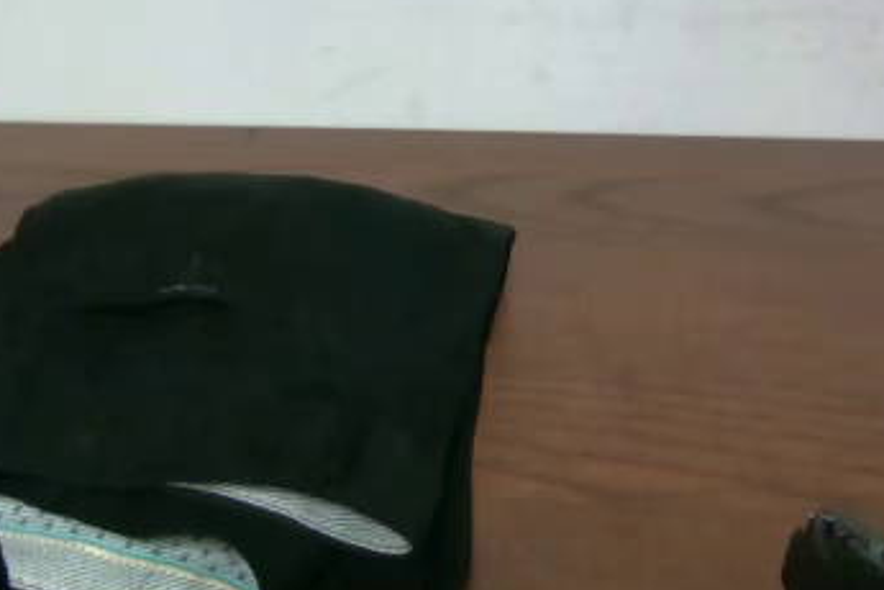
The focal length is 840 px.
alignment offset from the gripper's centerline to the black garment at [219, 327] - left: 3 in, then down: 4 in
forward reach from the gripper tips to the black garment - 9 in
